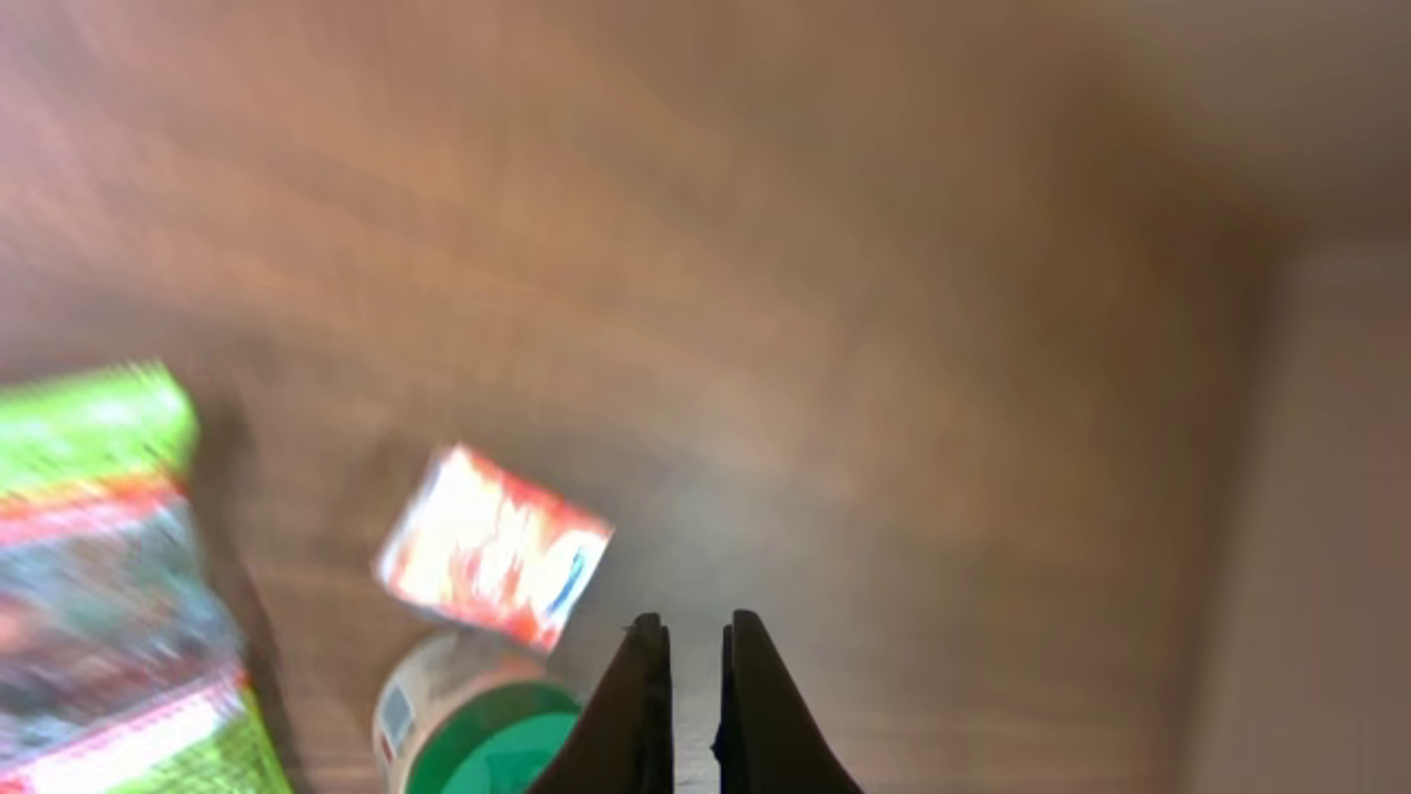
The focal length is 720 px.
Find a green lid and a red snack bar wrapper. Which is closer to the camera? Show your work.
Green lid: at (492, 746), depth ~ 20.9 cm
Red snack bar wrapper: at (492, 552), depth ~ 26.8 cm
Depths: 20.9 < 26.8
Closer to the camera: green lid
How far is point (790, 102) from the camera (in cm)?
36.9
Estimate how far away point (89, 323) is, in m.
0.219
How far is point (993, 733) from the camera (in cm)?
50.3
